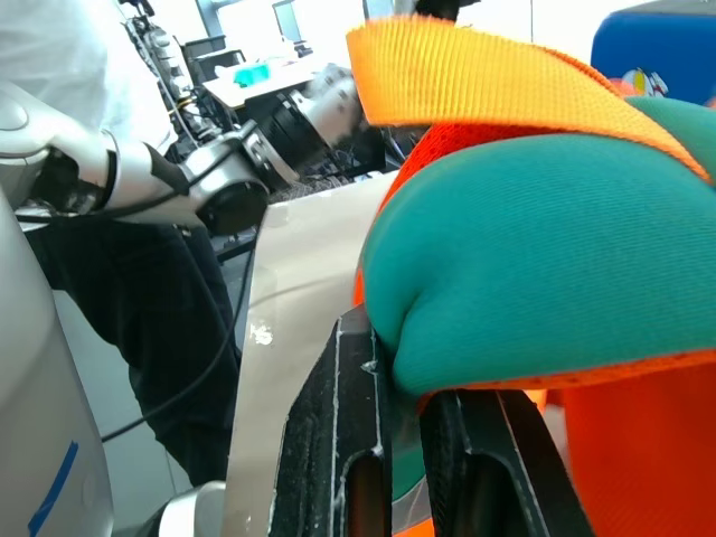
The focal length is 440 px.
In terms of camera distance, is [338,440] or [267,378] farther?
[267,378]

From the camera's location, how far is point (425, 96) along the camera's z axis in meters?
0.064

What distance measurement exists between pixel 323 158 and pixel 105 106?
0.527m

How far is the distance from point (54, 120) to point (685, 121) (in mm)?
337

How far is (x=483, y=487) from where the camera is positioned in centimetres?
5.8

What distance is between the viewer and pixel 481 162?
0.206 ft

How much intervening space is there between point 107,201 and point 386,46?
317 millimetres

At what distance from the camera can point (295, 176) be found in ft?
1.280

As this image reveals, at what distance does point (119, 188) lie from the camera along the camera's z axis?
0.325 metres

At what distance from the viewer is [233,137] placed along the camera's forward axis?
38.7cm

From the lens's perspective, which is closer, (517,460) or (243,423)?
(517,460)

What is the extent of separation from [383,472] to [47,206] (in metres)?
0.331

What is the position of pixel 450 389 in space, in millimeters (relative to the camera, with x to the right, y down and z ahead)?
(15, 18, 64)

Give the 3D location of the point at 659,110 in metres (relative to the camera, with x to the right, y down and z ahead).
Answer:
(0.051, -0.026, 0.072)

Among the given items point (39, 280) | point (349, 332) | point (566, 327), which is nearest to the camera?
point (566, 327)

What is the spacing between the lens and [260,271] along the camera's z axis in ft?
1.899

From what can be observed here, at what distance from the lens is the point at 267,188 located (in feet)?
1.277

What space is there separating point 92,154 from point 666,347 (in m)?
0.344

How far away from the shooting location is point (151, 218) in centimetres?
36.0

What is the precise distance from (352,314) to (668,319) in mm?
48

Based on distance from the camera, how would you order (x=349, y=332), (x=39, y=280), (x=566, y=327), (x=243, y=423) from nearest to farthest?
(x=566, y=327)
(x=349, y=332)
(x=39, y=280)
(x=243, y=423)

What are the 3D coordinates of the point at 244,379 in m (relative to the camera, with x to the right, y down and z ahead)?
(-0.098, 0.105, 0.410)

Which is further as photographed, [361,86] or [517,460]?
[361,86]
